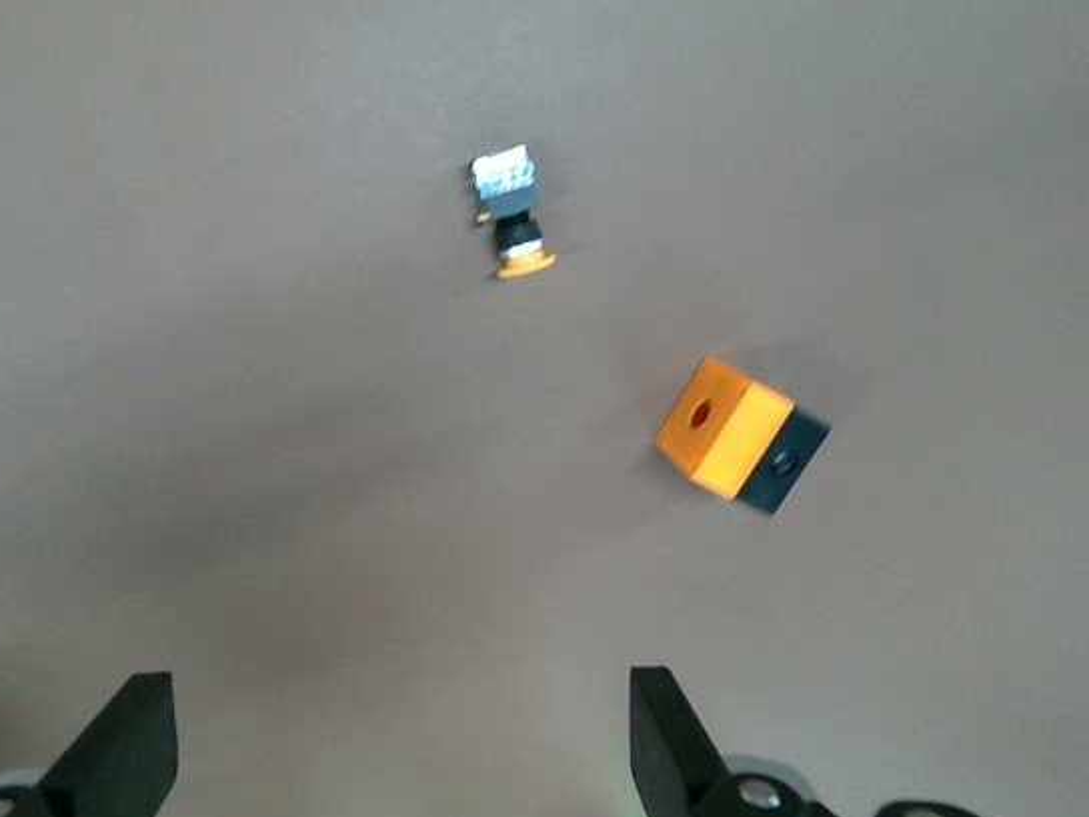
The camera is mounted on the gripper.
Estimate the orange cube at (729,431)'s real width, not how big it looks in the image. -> 9.5 cm, roughly.
